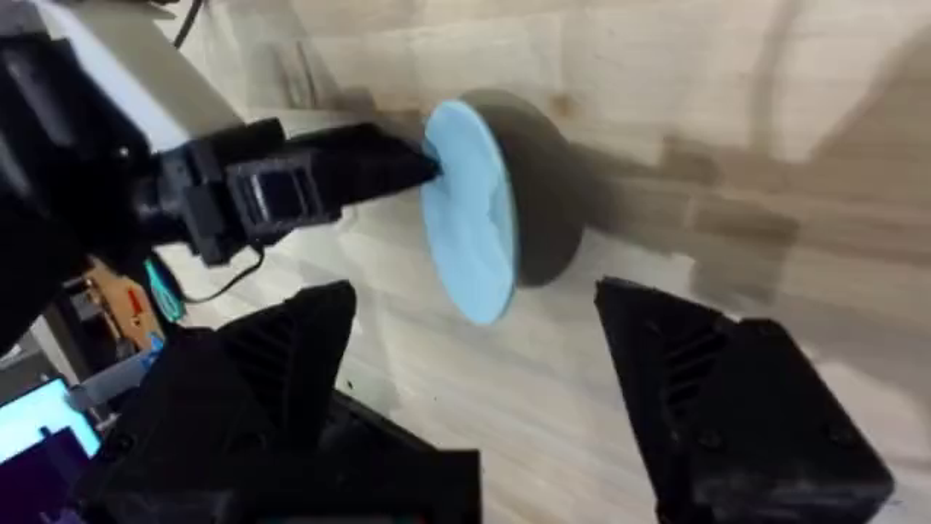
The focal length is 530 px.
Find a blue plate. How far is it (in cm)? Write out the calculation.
Location: (470, 219)
Endpoints: (453, 100), (485, 323)
Apparent size = √((485 - 453)² + (323 - 100)²) = 225 px
Real size ≈ 11.3 cm
Distance = focal length × real size / apparent size = 530 × 11.3 / 225 = 26.6 cm
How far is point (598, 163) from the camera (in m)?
0.243
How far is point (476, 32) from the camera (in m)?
0.259
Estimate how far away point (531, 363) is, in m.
0.331
